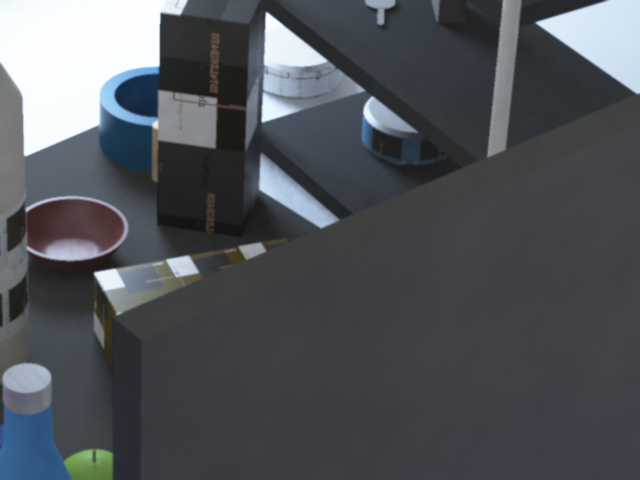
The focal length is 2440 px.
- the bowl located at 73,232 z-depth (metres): 2.05
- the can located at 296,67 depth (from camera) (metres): 2.24
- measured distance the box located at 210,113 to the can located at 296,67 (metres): 0.25
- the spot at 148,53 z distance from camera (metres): 2.32
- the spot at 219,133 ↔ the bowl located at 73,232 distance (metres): 0.15
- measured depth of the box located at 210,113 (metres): 2.00
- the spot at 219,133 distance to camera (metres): 2.01
